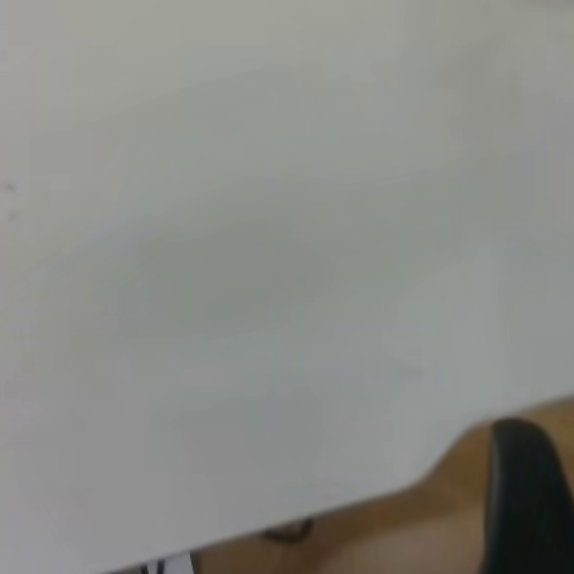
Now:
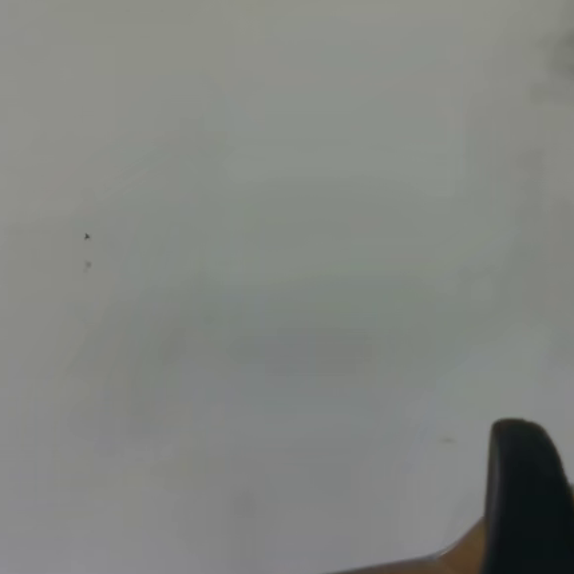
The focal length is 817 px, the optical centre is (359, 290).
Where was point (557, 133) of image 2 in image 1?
[501, 25]
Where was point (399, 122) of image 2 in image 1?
[332, 26]
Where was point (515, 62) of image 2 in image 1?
out of view
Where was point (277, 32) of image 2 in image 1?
out of view
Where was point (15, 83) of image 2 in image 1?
out of view
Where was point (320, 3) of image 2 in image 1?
out of view
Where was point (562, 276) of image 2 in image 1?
[515, 181]
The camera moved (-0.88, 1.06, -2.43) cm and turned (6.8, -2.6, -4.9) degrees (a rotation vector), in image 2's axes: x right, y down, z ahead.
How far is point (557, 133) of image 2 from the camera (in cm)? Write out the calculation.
Same point in image 1: (501, 25)
Lens distortion: small
With the camera's turn undone = (501, 25) rotated by (-6.8, 2.6, 4.9) degrees = (552, 141)
Parallax in y = 141 - 133 = 8 px, too small to triangulate
Estimated depth ≈ 56.0 cm
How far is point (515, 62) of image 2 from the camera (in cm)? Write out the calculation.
Same point in image 1: out of view, so can't triangulate
Estimated depth ≈ 58.6 cm
